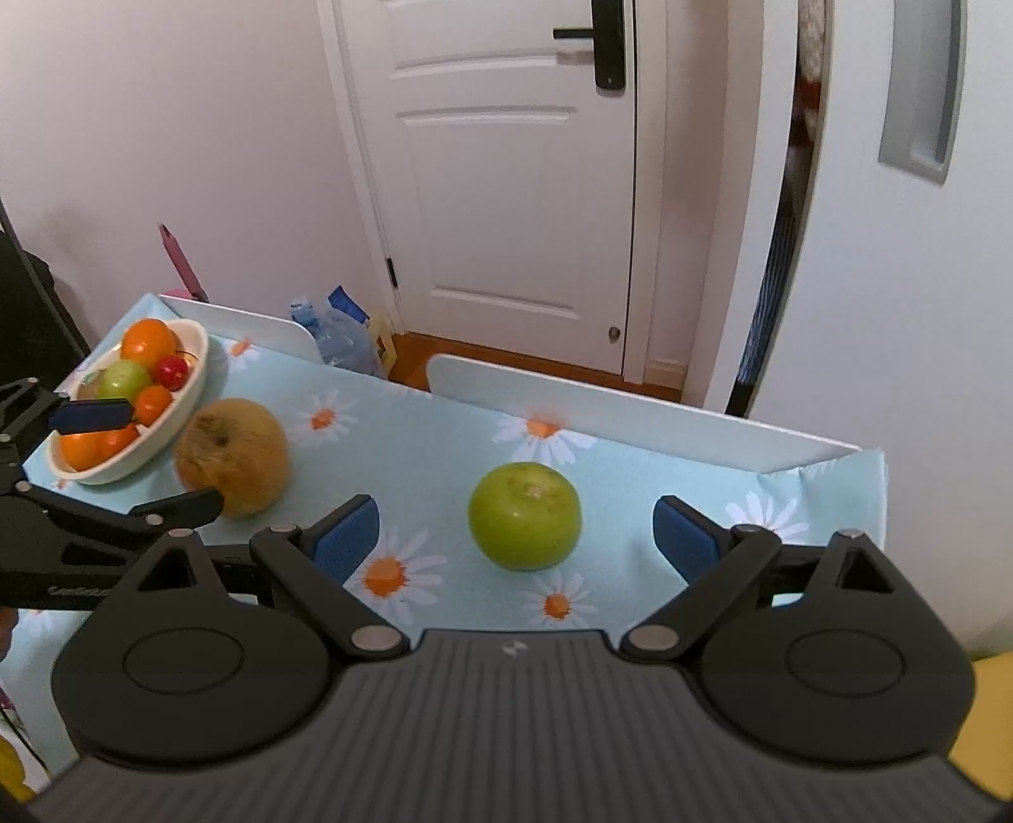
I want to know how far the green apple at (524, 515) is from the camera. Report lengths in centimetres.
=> Somewhere near 19.8 centimetres.
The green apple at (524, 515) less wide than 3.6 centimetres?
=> Nope.
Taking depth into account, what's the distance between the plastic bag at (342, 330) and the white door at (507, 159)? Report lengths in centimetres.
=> Around 57.1 centimetres.
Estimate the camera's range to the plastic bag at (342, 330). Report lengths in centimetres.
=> 101.9 centimetres.
